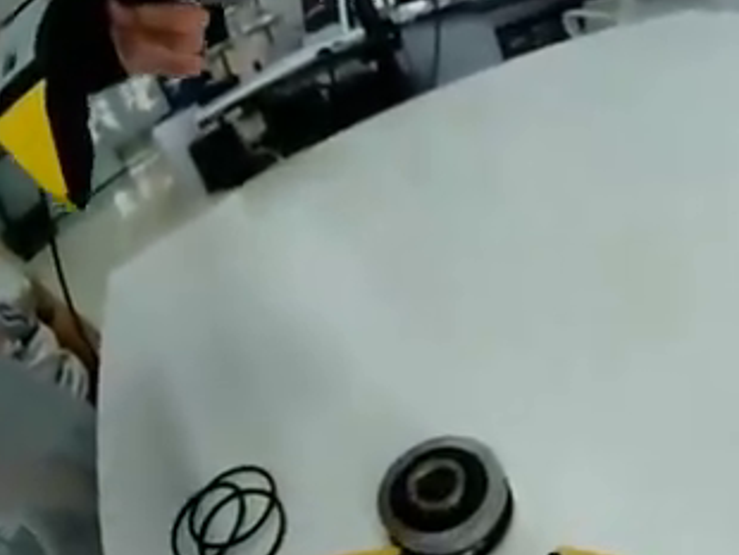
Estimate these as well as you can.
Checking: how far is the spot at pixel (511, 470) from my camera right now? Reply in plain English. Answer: Looks like 6.2 inches.
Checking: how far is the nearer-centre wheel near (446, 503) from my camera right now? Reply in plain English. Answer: Looks like 5.4 inches.
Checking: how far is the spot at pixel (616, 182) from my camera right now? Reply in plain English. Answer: Looks like 11.4 inches.
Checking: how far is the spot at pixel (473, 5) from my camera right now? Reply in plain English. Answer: Looks like 76.6 inches.
